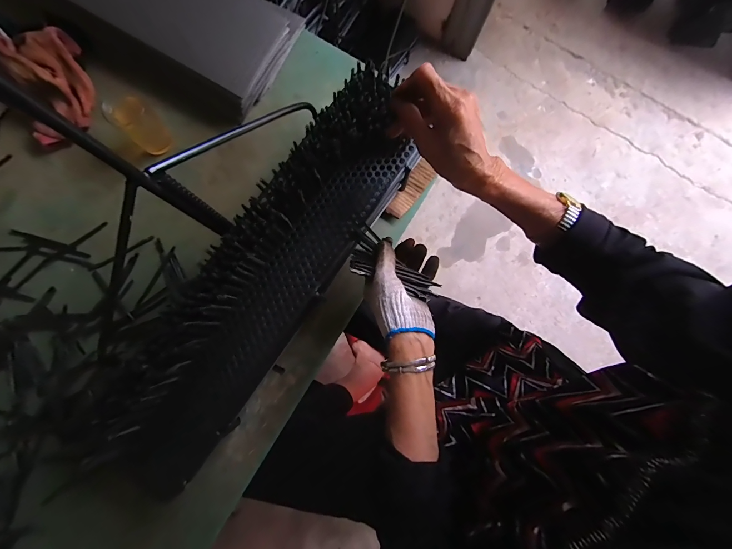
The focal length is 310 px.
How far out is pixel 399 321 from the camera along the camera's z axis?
1.098 ft

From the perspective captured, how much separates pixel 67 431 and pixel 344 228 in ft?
1.575

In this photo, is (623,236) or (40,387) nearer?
(623,236)

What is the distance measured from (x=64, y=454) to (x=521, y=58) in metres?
1.762

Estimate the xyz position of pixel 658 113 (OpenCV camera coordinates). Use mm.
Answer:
(1182, -651, 1252)

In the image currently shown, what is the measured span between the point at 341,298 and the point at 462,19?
4.113 feet

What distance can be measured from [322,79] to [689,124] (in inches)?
62.13

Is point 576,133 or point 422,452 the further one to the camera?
point 576,133

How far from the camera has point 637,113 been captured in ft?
4.080

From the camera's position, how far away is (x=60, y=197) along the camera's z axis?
0.502 meters

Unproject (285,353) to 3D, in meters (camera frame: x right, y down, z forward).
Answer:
(-0.122, 0.120, 0.468)

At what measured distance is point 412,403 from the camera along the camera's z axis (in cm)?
33.0

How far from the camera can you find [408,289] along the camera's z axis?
15.49 inches

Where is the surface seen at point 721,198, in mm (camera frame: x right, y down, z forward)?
(1366, -293, 1194)

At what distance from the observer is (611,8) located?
141.9cm

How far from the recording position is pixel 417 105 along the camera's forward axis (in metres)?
0.326

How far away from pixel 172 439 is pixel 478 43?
161.4cm

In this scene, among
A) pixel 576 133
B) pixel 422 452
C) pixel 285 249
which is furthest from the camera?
pixel 576 133

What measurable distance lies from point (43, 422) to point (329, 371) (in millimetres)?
681

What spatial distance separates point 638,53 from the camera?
133.1 centimetres

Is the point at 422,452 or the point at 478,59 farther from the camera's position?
the point at 478,59

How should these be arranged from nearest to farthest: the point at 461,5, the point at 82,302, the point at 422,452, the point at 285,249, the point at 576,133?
the point at 422,452 → the point at 285,249 → the point at 82,302 → the point at 461,5 → the point at 576,133

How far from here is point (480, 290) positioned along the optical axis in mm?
1116
